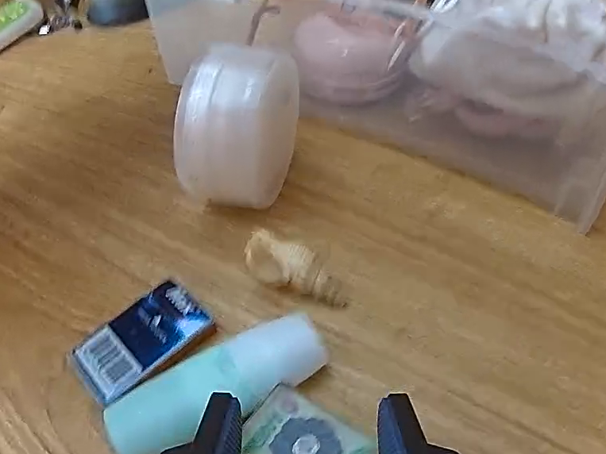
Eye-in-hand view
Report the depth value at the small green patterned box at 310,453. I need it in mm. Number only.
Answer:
132
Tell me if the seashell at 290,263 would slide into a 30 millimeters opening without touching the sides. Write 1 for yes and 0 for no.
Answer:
1
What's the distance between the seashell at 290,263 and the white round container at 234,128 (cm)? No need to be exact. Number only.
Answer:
5
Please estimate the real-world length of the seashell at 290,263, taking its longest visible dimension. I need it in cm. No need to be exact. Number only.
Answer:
4
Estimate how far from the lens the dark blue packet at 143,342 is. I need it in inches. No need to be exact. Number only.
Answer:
6
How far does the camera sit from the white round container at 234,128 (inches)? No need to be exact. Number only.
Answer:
6
